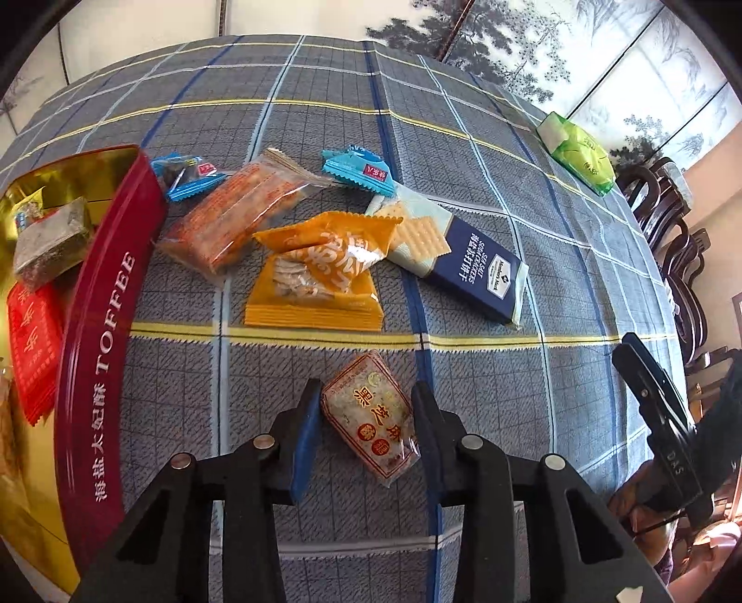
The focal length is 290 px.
Prompt: Of the tabletop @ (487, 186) and the small sesame cake packet, which one is farther from the camera?
Response: tabletop

Prompt: i wonder if the small sesame cake packet is wider than 0.77 in
Response: yes

